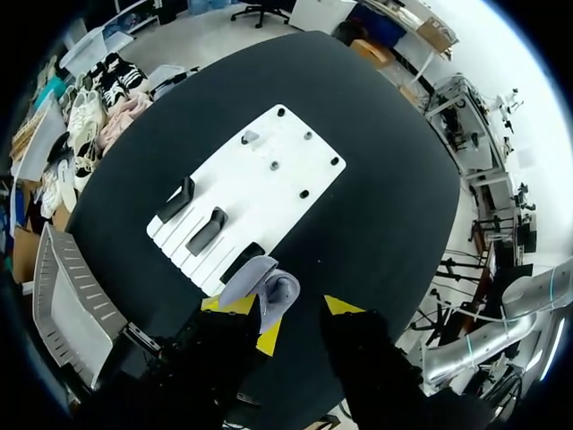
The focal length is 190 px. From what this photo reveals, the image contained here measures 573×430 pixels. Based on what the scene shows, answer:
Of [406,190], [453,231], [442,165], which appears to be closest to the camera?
[406,190]

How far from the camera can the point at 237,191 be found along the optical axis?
0.833 ft

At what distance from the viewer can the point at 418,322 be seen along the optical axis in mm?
1313

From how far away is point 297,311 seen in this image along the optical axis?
272 millimetres

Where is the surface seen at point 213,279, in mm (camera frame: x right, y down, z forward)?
(-107, 76, 239)

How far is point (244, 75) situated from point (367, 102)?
27.2 centimetres

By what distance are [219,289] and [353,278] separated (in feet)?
0.700

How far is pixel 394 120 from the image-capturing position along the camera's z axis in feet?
1.170

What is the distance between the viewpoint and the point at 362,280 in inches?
11.96

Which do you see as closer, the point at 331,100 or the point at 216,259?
the point at 216,259

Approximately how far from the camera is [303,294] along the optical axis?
0.275 m

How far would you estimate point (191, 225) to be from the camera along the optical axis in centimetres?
23.5

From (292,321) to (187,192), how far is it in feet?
0.791

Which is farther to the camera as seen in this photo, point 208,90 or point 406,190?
point 406,190

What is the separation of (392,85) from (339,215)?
0.455 meters

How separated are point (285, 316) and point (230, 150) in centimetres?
26.5

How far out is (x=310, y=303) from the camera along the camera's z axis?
27.8cm

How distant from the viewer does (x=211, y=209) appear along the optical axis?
0.243 meters

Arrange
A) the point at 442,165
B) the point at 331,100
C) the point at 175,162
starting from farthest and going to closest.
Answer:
the point at 442,165, the point at 331,100, the point at 175,162

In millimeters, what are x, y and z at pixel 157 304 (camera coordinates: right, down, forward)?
(-205, 122, 219)

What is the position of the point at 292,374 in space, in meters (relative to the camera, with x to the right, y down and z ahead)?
(0.003, 0.267, 0.261)

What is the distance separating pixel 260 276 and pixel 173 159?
0.246 m
